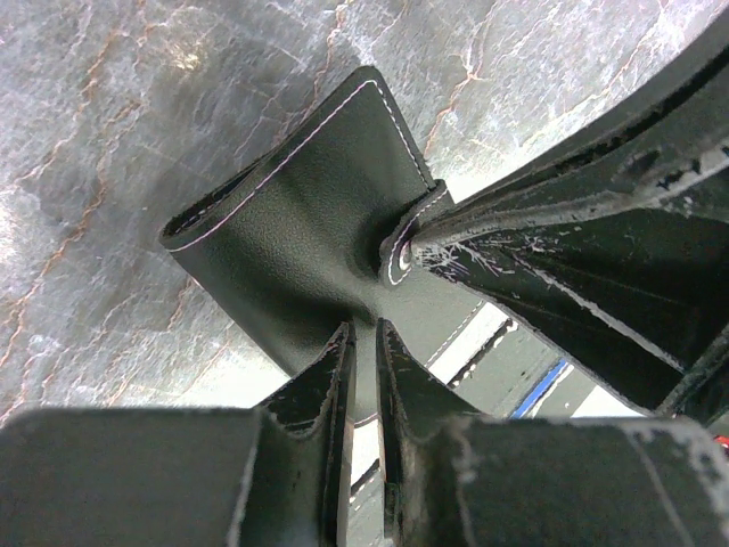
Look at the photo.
Which is closer: the surface at <445, 30>, the surface at <574, 255>?
The surface at <574, 255>.
As seen in the photo, which lies farther from the camera: the surface at <117, 329> or the surface at <537, 111>?
The surface at <537, 111>.
Depth of the surface at <526, 298> from the viewer?
12.6cm.
How far off is the surface at <526, 298> from the surface at <117, 329>?
11.5cm.
Is the separation between the surface at <546, 90> and the camera under 12cm? Write 1 for yes and 0 for no.
0
